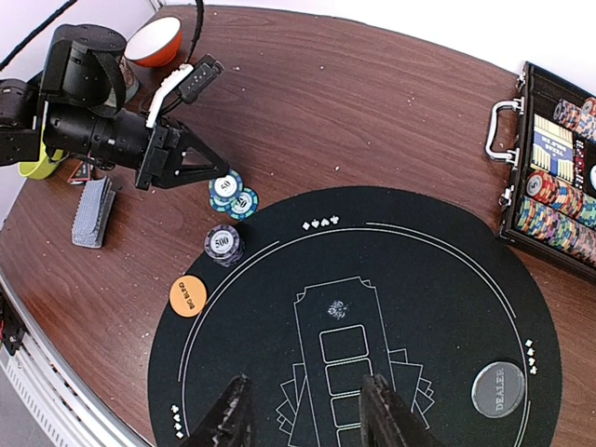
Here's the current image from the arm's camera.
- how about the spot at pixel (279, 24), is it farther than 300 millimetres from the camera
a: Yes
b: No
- a
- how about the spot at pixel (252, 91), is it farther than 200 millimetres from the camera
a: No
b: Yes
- b
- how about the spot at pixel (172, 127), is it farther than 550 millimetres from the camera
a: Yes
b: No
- b
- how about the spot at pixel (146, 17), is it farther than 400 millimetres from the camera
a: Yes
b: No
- a
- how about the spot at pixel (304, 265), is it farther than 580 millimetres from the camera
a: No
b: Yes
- a
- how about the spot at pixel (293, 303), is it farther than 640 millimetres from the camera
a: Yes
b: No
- b
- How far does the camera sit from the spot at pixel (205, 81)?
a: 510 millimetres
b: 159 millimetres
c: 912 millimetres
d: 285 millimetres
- d
